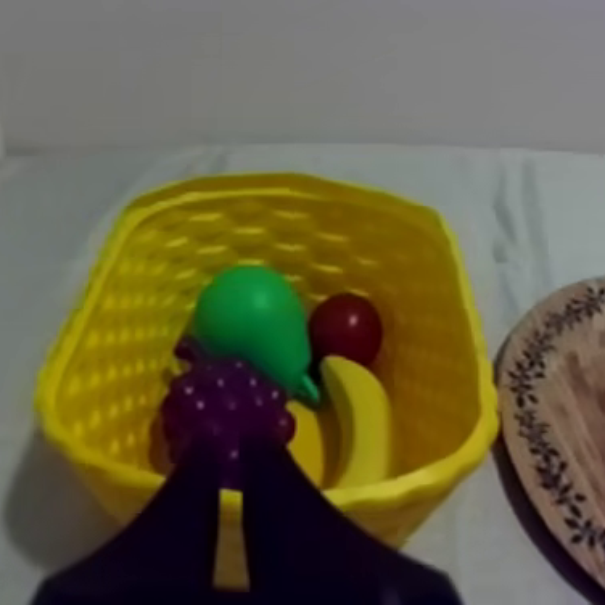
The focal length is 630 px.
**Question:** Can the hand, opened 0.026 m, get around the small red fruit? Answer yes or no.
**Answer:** No.

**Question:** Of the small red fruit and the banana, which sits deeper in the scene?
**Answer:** small red fruit

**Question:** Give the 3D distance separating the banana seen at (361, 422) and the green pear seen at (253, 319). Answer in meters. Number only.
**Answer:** 0.088

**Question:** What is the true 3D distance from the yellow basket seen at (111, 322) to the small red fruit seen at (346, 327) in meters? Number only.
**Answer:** 0.142

